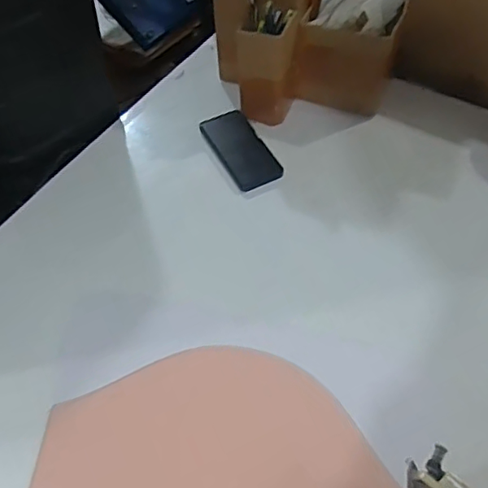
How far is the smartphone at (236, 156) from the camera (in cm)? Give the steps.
Opposite edges: (218, 115), (266, 184)
Actual size across the line of sight ~ 13.9 cm
Apparent size = sqrt((266 - 218)**2 + (184 - 115)**2) = 84 px
Focal length ~ 560 px
Depth = focal length * actual size / apparent size = 560 * 13.9 / 84 = 92.7 cm
